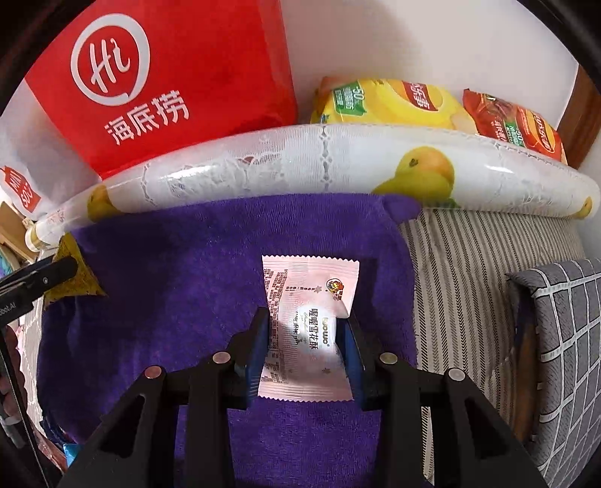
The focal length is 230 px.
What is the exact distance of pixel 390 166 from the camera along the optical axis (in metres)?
0.116

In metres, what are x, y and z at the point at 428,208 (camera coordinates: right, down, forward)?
(0.102, -0.039, 0.170)

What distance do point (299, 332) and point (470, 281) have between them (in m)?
0.132

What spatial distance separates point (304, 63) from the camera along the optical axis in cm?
18.7

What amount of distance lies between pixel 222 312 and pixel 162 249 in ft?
0.258

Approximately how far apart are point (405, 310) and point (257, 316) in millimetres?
72

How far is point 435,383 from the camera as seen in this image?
0.208 feet

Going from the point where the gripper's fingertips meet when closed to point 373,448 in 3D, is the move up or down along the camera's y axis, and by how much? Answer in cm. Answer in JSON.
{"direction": "down", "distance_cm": 6.2}

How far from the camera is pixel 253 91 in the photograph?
12.2 cm

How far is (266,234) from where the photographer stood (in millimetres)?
146

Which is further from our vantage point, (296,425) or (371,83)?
(371,83)

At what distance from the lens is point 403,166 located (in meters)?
0.115

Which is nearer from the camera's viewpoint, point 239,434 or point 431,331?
point 239,434

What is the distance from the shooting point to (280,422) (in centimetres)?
10.8

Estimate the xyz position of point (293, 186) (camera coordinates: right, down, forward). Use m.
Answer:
(-0.007, -0.040, 0.130)

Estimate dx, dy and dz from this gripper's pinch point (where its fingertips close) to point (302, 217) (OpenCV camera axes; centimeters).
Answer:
(-0.3, -6.0, 0.9)

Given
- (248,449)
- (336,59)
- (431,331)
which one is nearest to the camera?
(248,449)

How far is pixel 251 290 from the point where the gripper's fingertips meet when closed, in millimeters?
41

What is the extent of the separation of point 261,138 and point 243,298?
100mm

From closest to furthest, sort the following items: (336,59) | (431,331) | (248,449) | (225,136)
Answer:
(248,449) < (431,331) < (225,136) < (336,59)

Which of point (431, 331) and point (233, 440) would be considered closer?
point (233, 440)

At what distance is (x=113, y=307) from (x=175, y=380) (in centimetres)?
15.2

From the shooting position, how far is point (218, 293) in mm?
148

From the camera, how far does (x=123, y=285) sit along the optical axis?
0.525 ft

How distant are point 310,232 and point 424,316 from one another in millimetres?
93

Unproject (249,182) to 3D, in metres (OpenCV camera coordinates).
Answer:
(-0.033, -0.043, 0.129)

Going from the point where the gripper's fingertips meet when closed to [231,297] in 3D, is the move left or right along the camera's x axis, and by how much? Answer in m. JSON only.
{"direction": "left", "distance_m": 0.050}
